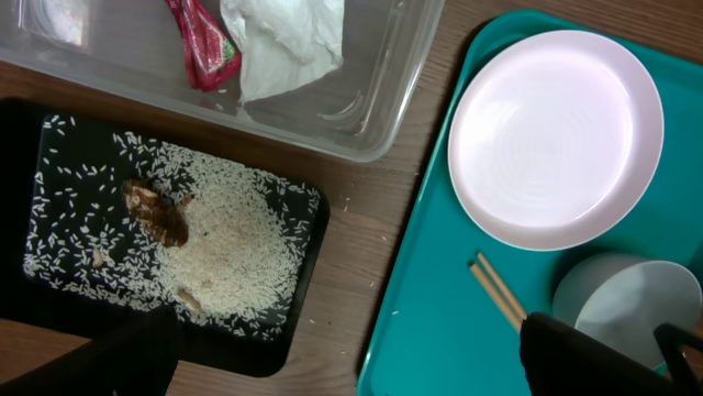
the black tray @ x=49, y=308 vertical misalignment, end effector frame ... 16.6 centimetres down
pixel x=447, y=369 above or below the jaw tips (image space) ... below
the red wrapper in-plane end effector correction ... 10.8 centimetres to the left, 5.0 centimetres up
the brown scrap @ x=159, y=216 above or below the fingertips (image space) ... above
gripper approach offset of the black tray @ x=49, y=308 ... 18.1 centimetres
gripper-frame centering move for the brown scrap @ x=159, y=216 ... 16.5 centimetres to the left, 7.5 centimetres down
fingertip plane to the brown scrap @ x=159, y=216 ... 19.6 centimetres
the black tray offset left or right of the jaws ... 28.4 centimetres to the left
